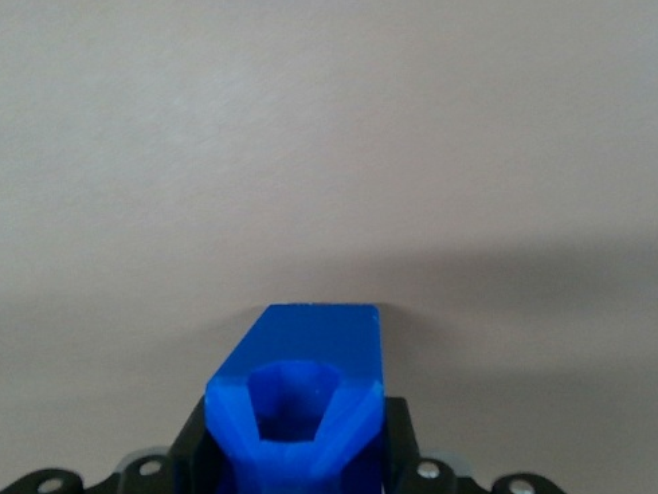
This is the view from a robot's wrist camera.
(1) Next, the distance between the point at column 423, row 53 and the point at column 255, row 373.
A. 228 millimeters
B. 147 millimeters
Solution: B
(2) Which is farther out, the point at column 255, row 373 or the point at column 356, row 36?
A. the point at column 356, row 36
B. the point at column 255, row 373
Solution: A
(3) Estimate the camera's range to the point at column 635, row 326.
A. 219 millimeters
B. 127 millimeters
Solution: A
(4) Depth of the point at column 93, row 23 from the viewer?
A. 50 millimeters
B. 105 millimeters
C. 24 millimeters
D. 221 millimeters
Solution: D
(5) Camera distance of the point at column 600, row 336?
A. 221 millimeters
B. 313 millimeters
Solution: A
(6) Depth reading at the point at column 423, row 53?
A. 104 millimeters
B. 213 millimeters
Solution: B
